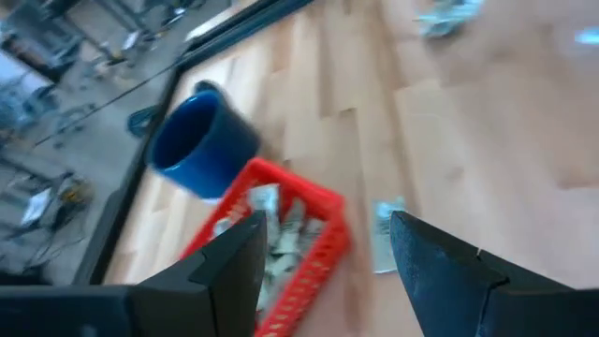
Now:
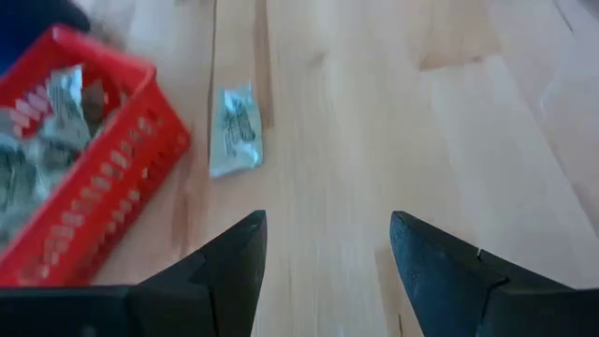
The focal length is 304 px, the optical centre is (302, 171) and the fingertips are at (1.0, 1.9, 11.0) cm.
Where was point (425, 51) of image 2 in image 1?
[566, 170]
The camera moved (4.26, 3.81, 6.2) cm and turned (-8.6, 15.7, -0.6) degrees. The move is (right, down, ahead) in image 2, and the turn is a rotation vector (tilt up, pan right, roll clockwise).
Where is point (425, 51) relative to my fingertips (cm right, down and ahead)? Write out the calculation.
In image 1: (566, 170)
Lens distortion: small
Corrected for the turn = (566, 170) rotated by (8.6, -15.7, 0.6) degrees = (447, 130)
Disparity in y = 130 - 51 = 79 px
Pixels from centre = 130 - 171 = -41 px
Depth = (focal length * move down - pixels from centre * move ahead) / disparity = (304 * 3.81 - (-41) * 6.2) / 79 = (1158.24 - (-254.2)) / 79 = 1412.44 / 79 = 17.9 cm
Right of the camera = (x - centre x) * depth / focal length = (425 - 302) * 17.9 / 304 = 7.2 cm
Down from the camera = (y - centre y) * depth / focal length = (51 - 171) * 17.9 / 304 = -7.1 cm
From the fingertips = (right, down, depth) - fingertips = (7.2, -7.1, 17.9) - (1.0, 1.9, 11.0) = (6.2, -9.0, 6.9) cm
Between the fingers? no
